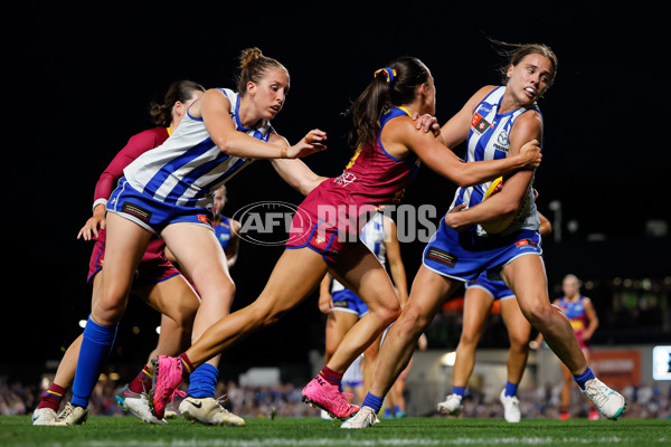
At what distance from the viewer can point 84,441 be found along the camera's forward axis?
7.37 metres

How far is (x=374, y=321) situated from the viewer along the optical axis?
10.2 meters

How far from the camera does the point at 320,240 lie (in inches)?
374

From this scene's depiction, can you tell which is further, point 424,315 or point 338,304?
point 338,304

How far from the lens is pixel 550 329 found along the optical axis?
9.98 metres

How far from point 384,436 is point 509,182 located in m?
1.89

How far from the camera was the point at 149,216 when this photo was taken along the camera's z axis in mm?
10000

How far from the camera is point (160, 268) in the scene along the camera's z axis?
1164 cm

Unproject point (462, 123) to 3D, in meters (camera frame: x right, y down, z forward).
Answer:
(0.82, -0.64, 10.66)

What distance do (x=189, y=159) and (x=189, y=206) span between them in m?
0.32

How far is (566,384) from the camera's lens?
861 inches

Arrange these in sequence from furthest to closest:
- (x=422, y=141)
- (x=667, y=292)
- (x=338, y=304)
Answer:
(x=667, y=292) > (x=338, y=304) > (x=422, y=141)

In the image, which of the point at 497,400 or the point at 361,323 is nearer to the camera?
the point at 361,323

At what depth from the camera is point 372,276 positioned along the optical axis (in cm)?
997

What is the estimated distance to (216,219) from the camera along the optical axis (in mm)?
16500

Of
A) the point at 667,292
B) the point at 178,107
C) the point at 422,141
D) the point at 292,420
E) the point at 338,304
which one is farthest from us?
the point at 667,292

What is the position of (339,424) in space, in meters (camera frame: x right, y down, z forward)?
(0.03, 1.37, 11.27)

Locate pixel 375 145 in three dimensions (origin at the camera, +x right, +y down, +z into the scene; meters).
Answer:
(0.23, -0.45, 9.51)

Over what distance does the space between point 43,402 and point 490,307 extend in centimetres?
637

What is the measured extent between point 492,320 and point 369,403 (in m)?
61.6

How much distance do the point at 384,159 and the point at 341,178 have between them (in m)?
0.44

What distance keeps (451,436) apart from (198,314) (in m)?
1.91

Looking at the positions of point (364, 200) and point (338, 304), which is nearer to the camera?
point (364, 200)
